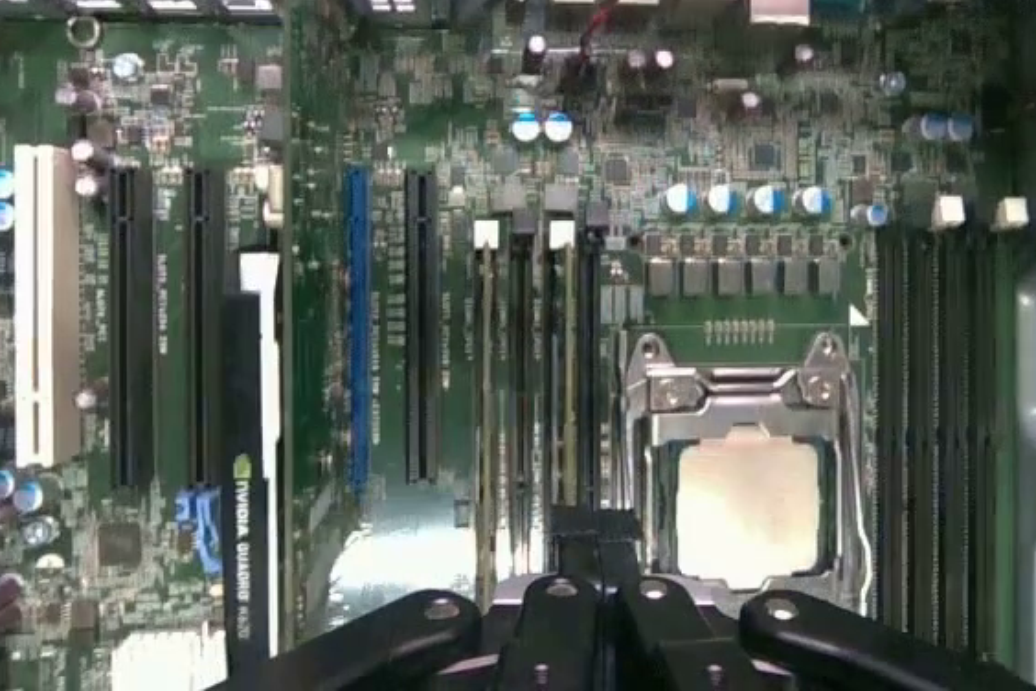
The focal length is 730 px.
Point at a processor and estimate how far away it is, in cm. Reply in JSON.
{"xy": [750, 498], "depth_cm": 21.5}
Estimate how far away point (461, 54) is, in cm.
21.6
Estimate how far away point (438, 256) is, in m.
0.213
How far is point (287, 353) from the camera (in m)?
0.143
